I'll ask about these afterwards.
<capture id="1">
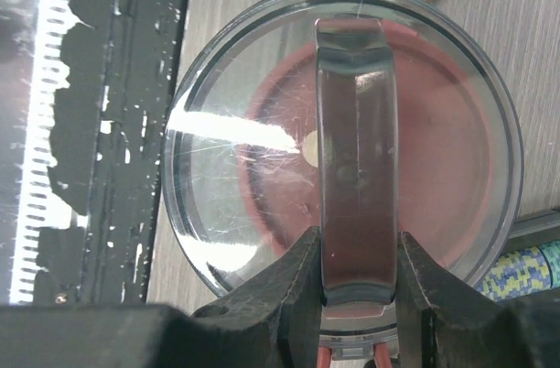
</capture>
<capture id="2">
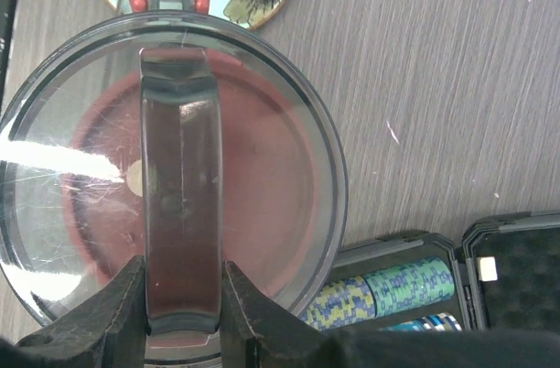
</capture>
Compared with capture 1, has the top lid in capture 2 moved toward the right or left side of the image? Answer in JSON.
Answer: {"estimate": "left"}
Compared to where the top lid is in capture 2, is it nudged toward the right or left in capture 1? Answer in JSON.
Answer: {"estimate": "right"}
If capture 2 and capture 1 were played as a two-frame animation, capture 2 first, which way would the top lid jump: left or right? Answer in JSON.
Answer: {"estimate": "right"}
